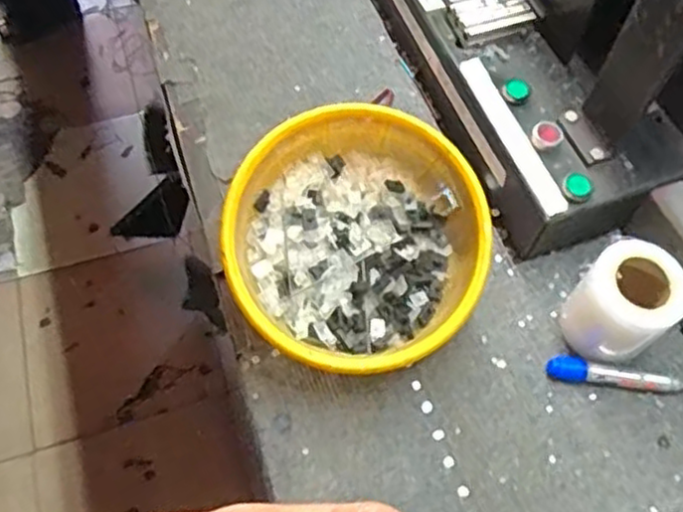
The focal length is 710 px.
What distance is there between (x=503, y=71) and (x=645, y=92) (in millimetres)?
175

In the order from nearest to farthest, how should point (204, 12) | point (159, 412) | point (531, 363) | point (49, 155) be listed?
point (531, 363)
point (204, 12)
point (159, 412)
point (49, 155)

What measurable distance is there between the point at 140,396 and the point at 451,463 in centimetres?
107.7

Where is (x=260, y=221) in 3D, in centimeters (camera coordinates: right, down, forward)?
(-7.5, -3.4, 66.6)

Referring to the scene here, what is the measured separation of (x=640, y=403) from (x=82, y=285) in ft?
4.425

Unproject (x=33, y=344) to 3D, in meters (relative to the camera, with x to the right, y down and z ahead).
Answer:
(-0.690, 0.193, 1.630)

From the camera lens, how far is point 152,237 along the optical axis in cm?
170.1

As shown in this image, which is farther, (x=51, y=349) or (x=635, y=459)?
(x=51, y=349)

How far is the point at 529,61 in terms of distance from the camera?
733 millimetres

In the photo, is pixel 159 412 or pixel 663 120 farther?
pixel 159 412

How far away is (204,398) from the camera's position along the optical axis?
155.3 cm

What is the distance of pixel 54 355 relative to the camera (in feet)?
5.345

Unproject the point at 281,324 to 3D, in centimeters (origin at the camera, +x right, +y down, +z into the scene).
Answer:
(-5.4, 6.0, 65.4)

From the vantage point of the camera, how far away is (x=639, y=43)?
0.578m

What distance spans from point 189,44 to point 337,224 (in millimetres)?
324

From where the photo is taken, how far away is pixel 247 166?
0.630 meters

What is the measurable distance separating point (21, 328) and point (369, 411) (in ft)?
4.069

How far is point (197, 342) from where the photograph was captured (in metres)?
1.613

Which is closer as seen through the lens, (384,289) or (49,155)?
(384,289)

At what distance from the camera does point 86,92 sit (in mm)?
1984

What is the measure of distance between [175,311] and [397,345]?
110.4 cm

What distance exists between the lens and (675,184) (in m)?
0.678

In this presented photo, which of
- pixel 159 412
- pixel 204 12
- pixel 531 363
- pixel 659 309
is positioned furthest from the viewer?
pixel 159 412
